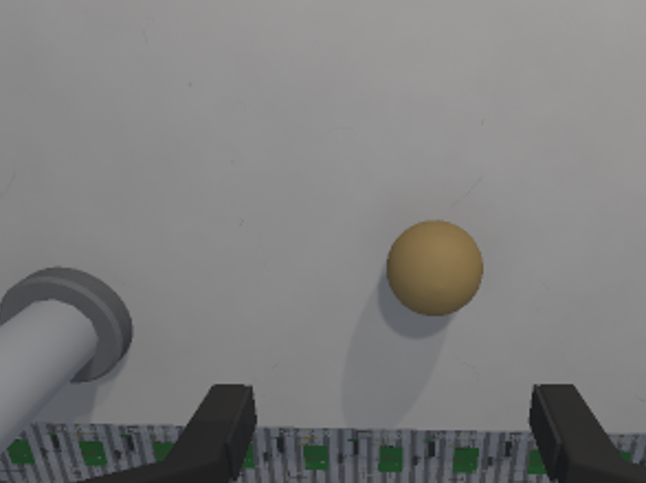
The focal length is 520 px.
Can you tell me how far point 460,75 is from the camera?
0.323 meters

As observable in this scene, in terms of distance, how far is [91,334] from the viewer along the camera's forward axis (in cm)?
39.3

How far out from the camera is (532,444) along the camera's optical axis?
3.772 feet

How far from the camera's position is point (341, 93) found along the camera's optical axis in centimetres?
33.7

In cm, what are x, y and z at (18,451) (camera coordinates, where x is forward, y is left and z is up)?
(133.3, 72.7, -51.6)

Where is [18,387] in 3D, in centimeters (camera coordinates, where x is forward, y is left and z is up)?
(31.9, 17.3, -8.6)

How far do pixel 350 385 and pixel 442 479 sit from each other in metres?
0.971

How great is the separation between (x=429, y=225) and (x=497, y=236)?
65 millimetres

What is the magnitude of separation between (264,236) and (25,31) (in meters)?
0.188

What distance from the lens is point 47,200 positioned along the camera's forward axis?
1.277 feet

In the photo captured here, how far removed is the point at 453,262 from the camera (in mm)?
304

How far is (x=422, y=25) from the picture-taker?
317 millimetres

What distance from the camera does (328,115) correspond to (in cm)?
34.2
